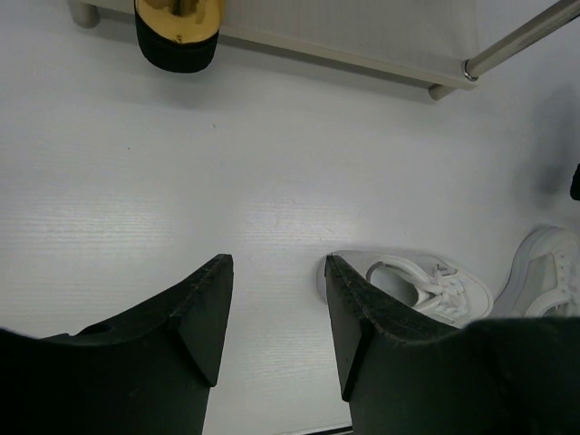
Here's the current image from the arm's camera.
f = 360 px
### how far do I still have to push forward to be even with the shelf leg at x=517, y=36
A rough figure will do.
33 centimetres.

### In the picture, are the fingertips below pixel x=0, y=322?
No.

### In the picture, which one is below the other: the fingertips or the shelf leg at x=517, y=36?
The fingertips.

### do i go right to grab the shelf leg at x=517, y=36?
Yes.

